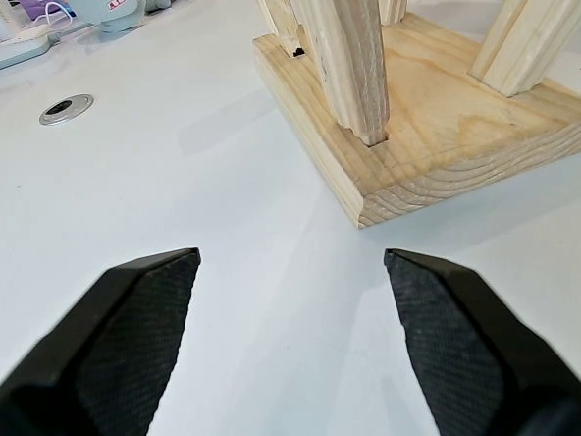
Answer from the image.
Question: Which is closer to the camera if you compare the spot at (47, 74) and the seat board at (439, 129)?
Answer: The seat board at (439, 129).

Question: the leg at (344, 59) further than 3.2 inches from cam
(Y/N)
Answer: Y

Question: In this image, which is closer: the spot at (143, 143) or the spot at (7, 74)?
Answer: The spot at (143, 143) is in front.

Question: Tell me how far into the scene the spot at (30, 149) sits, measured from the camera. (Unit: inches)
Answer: It's roughly 11.1 inches from the lens.

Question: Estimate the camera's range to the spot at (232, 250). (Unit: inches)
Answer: Roughly 6.4 inches from the viewpoint.

